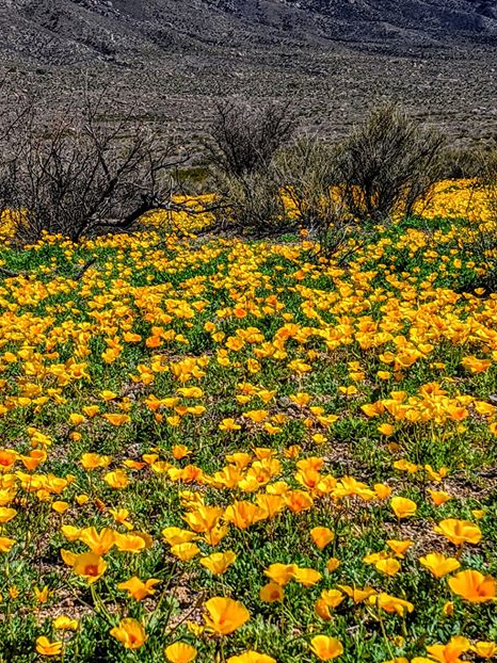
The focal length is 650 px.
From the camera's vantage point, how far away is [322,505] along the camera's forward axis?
146 inches

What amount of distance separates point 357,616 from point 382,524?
2.65ft

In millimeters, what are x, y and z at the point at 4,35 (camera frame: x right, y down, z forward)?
(-25420, -30831, 67798)

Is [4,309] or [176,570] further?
[4,309]

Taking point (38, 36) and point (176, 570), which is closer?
point (176, 570)

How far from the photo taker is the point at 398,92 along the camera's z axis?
149 ft

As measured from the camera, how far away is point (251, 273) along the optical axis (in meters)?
8.12

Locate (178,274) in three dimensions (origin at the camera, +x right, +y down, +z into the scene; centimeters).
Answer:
(-99, -80, 919)

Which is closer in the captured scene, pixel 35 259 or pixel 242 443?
pixel 242 443

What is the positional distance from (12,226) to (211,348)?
8579 millimetres

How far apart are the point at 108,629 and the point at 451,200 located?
13104mm

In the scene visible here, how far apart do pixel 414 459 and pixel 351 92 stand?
1870 inches

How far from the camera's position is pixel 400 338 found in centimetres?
496

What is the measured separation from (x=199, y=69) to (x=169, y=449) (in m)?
63.1

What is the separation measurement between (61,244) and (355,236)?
537 cm

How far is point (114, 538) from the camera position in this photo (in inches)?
104

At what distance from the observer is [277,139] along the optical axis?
1554cm

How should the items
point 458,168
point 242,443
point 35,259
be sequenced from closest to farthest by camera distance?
point 242,443 → point 35,259 → point 458,168

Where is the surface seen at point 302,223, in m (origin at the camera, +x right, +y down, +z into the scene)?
(1.04, -2.10, 12.72)

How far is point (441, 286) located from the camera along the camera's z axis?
7.85 m

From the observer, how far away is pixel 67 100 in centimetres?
3501

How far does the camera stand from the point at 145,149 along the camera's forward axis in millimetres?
12997

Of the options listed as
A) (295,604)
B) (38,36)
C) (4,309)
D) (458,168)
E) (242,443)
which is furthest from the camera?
(38,36)
